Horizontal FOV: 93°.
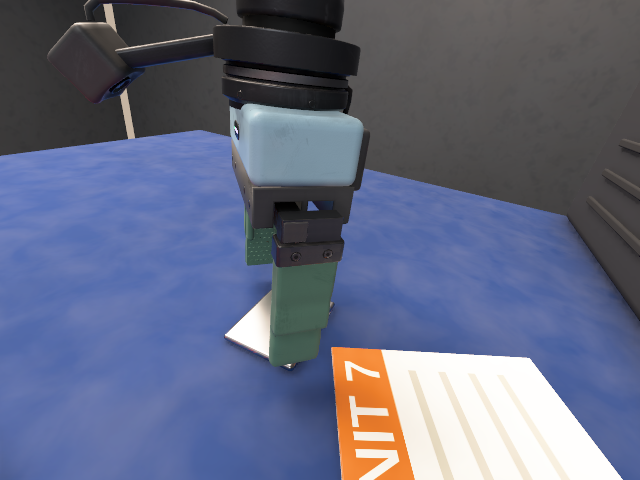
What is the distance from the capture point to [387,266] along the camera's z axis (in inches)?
12.57

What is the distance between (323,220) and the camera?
0.131 m

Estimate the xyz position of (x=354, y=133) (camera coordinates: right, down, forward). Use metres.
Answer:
(0.015, -0.046, 0.130)

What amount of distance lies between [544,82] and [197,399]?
1.796m

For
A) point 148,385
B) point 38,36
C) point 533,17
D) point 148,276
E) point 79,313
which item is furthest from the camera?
point 38,36

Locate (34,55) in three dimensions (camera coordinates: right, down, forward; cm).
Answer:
(-182.2, -117.8, 193.5)

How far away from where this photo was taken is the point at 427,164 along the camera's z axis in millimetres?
1713

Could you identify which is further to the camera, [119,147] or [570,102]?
[570,102]

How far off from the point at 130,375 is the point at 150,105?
282.9cm

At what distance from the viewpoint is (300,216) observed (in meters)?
0.130

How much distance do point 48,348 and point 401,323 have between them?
0.796 feet

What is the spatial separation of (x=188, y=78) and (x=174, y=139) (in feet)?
6.118

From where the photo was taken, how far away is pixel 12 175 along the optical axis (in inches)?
16.21

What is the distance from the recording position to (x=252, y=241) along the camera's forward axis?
0.248 meters

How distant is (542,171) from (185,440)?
183.3 cm

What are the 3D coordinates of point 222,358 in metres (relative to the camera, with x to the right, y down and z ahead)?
(-0.064, 0.077, 0.198)

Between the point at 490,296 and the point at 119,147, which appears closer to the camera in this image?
the point at 490,296

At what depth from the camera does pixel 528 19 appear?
130.7 centimetres

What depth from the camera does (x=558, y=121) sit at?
139.6 cm

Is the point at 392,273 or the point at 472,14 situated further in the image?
the point at 472,14

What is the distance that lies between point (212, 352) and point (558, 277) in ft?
1.208

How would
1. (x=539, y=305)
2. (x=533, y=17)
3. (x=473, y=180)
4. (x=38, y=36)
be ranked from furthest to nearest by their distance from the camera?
1. (x=38, y=36)
2. (x=473, y=180)
3. (x=533, y=17)
4. (x=539, y=305)

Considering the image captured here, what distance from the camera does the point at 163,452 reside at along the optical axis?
148 mm
